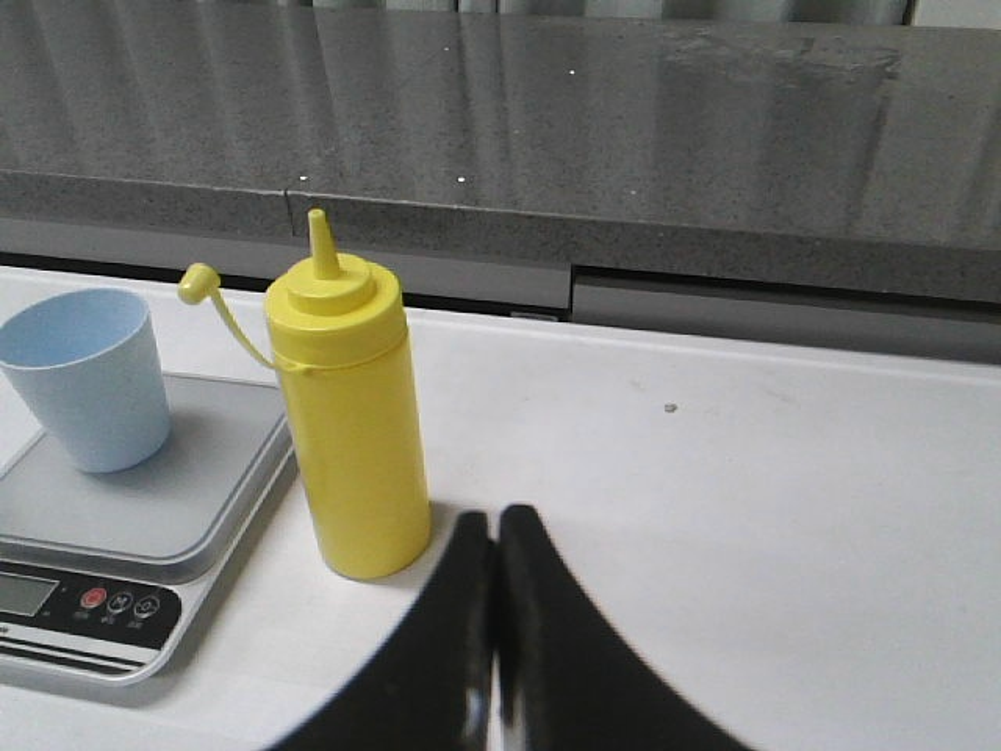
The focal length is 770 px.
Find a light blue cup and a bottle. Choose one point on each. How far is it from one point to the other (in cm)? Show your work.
Light blue cup: at (64, 348), depth ≈ 42.6 cm
Bottle: at (338, 335), depth ≈ 32.3 cm
Difference in the image plane ≈ 17.0 cm
Depth difference = 42.6 − 32.3 = 10.3 cm
Straight-line distance = √(difference in the image plane² + depth difference²) = √(17.0² + 10.3²) = 19.9 cm
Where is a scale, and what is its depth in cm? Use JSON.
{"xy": [113, 559], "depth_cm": 39.3}
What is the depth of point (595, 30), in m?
0.985
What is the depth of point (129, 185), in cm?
62.4
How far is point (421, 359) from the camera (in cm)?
57.9
